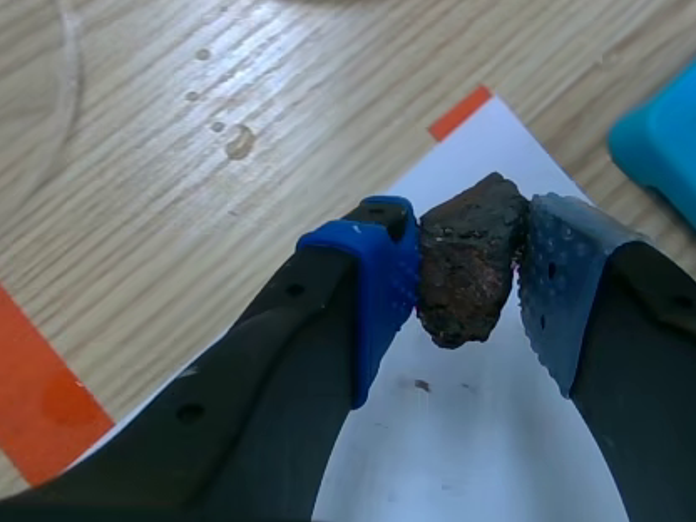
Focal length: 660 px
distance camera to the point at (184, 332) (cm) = 15
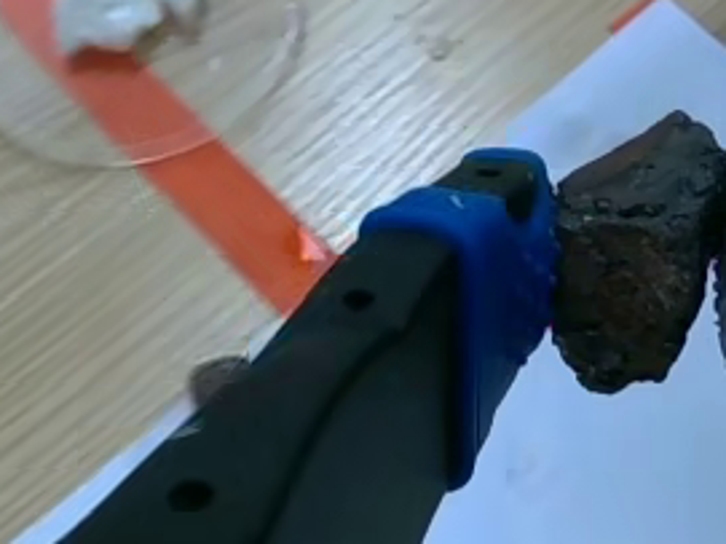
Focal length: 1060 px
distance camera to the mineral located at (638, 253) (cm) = 13
